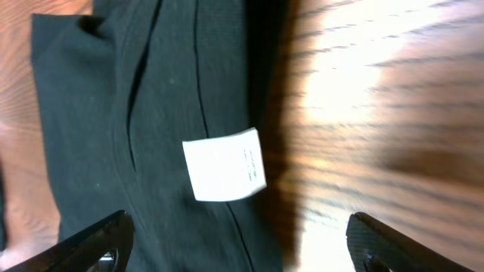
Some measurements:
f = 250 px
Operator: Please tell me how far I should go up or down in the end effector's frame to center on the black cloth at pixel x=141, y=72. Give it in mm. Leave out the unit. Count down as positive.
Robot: -49
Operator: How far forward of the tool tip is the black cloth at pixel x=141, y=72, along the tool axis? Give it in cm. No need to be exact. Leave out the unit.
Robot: 5
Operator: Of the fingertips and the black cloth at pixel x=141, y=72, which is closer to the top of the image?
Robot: the black cloth at pixel x=141, y=72
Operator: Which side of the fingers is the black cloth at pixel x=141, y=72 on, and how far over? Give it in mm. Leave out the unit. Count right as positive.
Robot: -49
